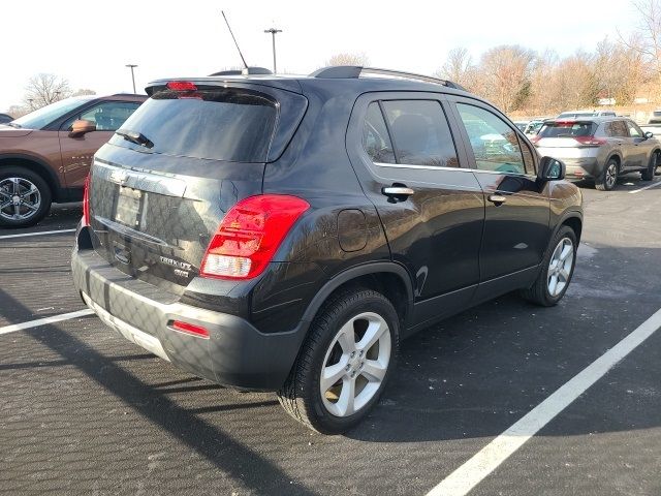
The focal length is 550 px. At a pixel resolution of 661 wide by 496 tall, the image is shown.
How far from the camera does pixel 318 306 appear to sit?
2584mm

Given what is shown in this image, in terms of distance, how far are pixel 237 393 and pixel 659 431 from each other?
2.36 meters

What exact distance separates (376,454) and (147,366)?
1.62 metres

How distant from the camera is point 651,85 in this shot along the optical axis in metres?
30.0

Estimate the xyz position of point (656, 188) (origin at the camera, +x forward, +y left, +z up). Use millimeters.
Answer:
(13320, -7827, 1427)

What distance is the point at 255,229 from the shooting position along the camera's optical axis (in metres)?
2.38

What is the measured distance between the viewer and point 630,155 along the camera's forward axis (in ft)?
44.7

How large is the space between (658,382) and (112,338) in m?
3.67

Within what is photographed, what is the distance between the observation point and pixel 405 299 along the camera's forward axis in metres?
3.16

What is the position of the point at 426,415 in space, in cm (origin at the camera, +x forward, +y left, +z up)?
(309, -53, -94)

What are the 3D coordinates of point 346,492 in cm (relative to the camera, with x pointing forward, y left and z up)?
(247, -7, -109)

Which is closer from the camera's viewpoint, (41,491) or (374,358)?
(41,491)

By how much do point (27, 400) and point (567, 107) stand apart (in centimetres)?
6396

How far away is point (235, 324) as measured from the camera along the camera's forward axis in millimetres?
2371

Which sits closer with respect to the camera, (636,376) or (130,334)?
(130,334)

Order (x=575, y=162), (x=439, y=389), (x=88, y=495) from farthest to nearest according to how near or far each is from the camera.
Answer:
(x=575, y=162) > (x=439, y=389) > (x=88, y=495)

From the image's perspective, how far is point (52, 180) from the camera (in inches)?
295

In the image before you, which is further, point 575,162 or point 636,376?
point 575,162

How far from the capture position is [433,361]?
12.4 ft

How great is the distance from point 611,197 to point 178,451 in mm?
11513

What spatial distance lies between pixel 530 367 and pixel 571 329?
911 mm

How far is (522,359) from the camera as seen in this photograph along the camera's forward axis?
152 inches

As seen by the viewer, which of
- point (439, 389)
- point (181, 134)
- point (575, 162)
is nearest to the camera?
point (181, 134)
